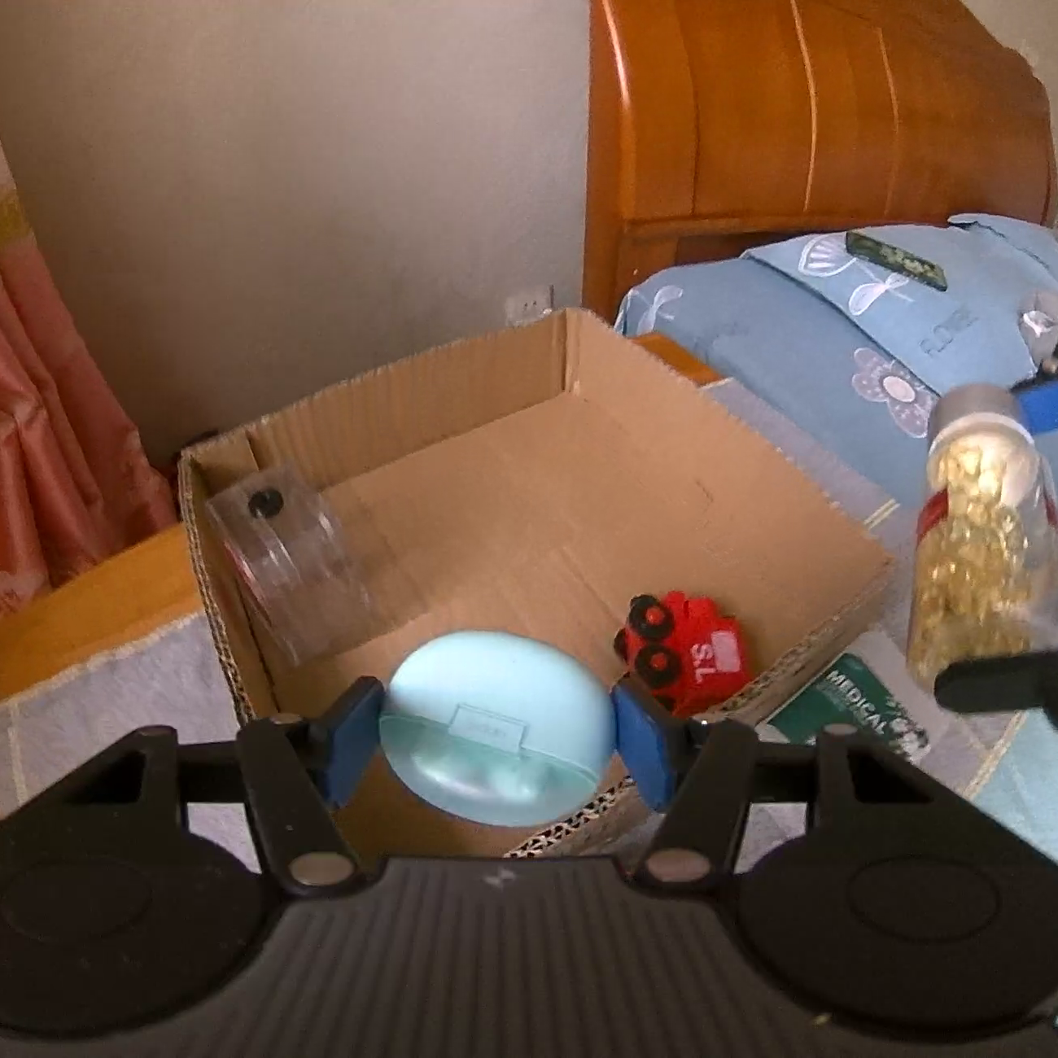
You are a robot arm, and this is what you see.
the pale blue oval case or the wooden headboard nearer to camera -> The pale blue oval case
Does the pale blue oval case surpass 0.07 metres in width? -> Nope
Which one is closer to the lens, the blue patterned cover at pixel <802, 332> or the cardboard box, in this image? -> The cardboard box
